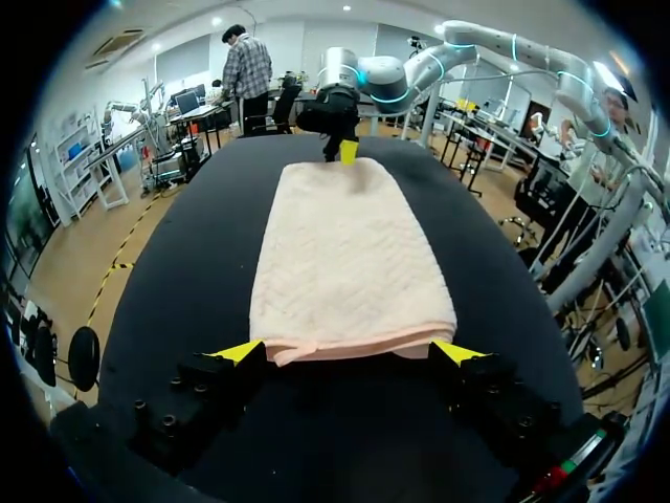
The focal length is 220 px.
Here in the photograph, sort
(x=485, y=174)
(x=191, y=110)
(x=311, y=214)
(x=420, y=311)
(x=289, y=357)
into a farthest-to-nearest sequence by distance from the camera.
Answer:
(x=485, y=174)
(x=191, y=110)
(x=311, y=214)
(x=420, y=311)
(x=289, y=357)

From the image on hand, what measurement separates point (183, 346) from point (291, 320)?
0.411 ft

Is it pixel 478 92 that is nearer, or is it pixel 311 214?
pixel 311 214

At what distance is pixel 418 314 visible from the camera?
0.634 ft

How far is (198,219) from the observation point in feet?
1.011

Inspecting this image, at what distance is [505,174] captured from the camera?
2.816 meters

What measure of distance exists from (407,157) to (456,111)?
12.520 feet

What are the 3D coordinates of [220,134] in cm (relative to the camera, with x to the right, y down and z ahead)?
(-194.8, -197.1, 270.9)

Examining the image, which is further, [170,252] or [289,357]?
[170,252]

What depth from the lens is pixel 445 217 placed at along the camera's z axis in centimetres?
37.1

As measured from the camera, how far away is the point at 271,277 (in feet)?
0.726

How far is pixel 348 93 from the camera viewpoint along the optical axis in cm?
33.6

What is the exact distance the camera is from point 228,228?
0.297 meters

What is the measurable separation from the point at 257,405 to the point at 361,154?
56.5 cm

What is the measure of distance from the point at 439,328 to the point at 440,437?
108 mm

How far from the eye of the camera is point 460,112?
2.913 meters

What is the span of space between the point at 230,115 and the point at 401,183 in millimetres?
3894

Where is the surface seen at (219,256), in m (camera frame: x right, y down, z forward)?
(-0.163, -0.004, 0.260)

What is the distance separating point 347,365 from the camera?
19.1 centimetres

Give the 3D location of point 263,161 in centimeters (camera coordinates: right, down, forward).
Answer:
(-18.9, -23.0, 46.4)

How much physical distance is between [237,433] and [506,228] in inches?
91.23

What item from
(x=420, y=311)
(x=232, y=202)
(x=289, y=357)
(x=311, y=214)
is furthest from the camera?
(x=232, y=202)

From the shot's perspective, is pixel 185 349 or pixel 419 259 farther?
pixel 419 259
